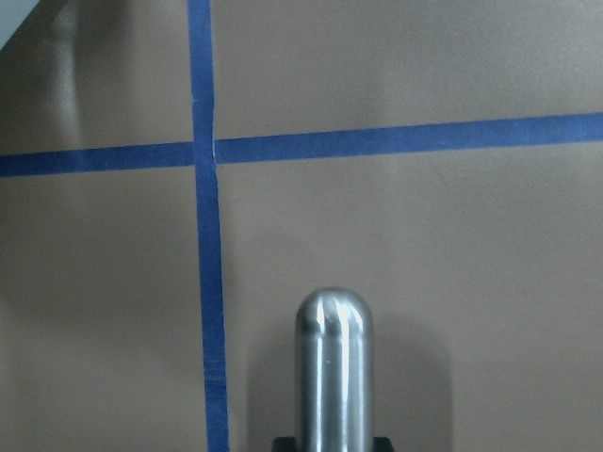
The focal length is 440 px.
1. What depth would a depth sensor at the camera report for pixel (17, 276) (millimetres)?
approx. 198 millimeters
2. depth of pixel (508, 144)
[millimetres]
approx. 157 millimeters
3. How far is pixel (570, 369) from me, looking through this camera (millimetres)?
approx. 156 millimeters
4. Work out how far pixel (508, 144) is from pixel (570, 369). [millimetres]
approx. 83 millimeters
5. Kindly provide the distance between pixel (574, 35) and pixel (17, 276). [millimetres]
approx. 245 millimeters
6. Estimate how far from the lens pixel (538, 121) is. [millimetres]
approx. 154 millimeters
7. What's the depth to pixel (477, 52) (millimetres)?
approx. 157 millimeters
